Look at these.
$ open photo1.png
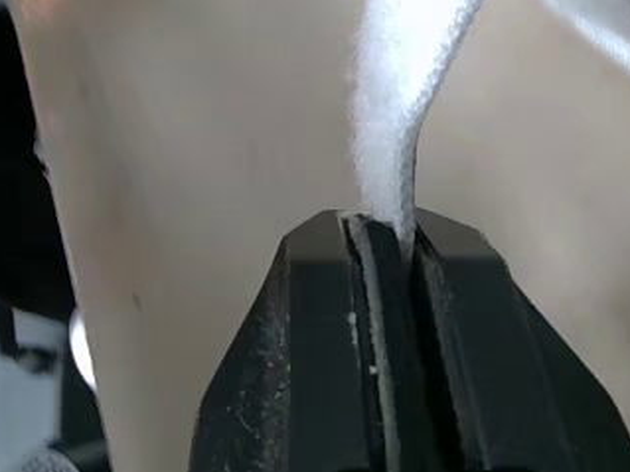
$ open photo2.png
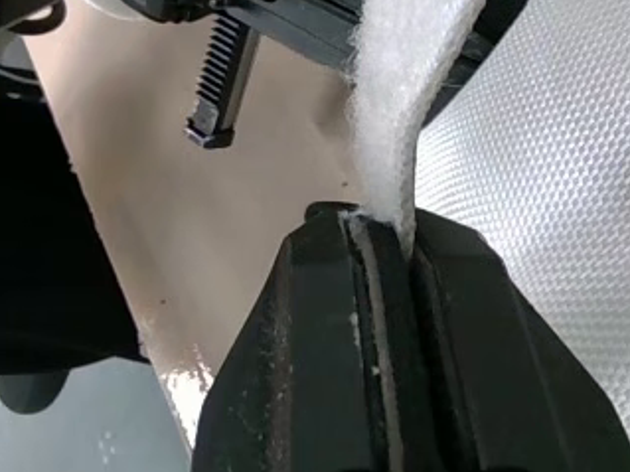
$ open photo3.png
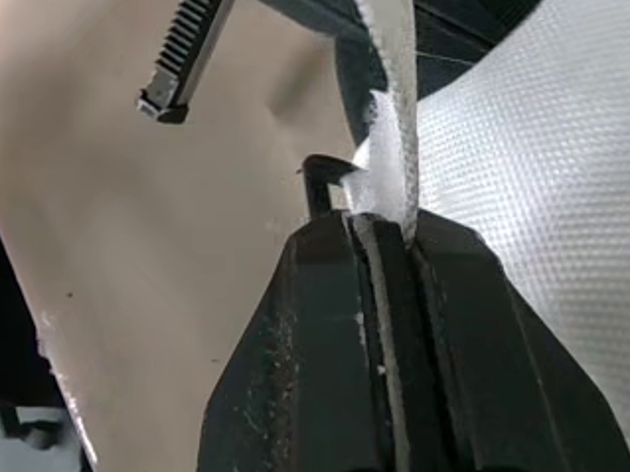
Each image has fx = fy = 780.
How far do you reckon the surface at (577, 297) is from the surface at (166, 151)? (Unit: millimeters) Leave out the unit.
168

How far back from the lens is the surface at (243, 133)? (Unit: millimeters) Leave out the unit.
242

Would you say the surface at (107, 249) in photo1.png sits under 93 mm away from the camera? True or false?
False

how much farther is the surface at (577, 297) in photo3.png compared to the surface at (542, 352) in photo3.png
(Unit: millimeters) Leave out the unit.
57

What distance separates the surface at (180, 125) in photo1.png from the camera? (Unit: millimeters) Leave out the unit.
193

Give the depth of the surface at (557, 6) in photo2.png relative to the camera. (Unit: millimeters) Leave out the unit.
148

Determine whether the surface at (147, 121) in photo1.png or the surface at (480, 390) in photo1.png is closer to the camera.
surface at (480, 390) in photo1.png

